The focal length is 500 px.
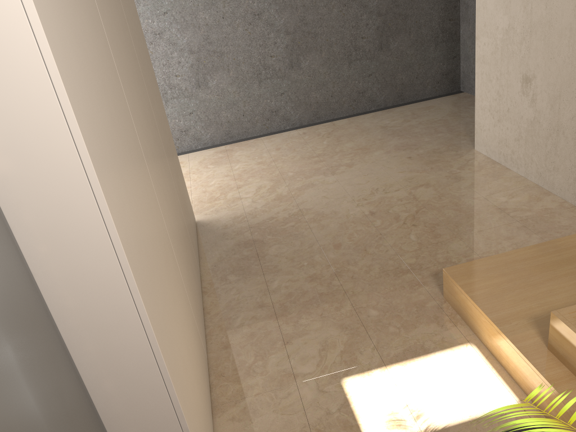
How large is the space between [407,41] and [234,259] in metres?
3.50

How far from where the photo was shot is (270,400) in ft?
7.03

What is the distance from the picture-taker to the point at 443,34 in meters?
5.47

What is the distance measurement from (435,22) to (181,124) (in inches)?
116

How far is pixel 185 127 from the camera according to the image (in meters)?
5.33

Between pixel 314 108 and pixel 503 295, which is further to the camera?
pixel 314 108

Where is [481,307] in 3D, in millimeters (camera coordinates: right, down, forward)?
(846, 400, 2185)

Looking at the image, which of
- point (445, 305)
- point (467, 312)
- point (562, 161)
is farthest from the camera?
point (562, 161)

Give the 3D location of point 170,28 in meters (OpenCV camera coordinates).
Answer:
(-1.15, -1.84, 4.90)

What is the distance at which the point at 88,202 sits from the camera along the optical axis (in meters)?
1.16

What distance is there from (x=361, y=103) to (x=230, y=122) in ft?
4.88

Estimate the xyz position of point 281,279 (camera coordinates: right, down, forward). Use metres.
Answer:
(-0.04, 0.37, 2.95)

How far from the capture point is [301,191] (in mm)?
4006

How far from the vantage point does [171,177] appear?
2.79 m

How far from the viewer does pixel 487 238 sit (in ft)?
9.75

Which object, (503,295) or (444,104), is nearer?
(503,295)

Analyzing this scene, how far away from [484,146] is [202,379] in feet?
9.92

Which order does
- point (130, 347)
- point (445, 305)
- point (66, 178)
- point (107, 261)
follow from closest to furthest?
point (66, 178) < point (107, 261) < point (130, 347) < point (445, 305)

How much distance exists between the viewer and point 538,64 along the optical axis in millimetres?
3163

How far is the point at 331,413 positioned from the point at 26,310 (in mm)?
1353

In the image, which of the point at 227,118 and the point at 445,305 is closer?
the point at 445,305

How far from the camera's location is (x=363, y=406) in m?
2.03

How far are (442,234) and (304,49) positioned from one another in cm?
295
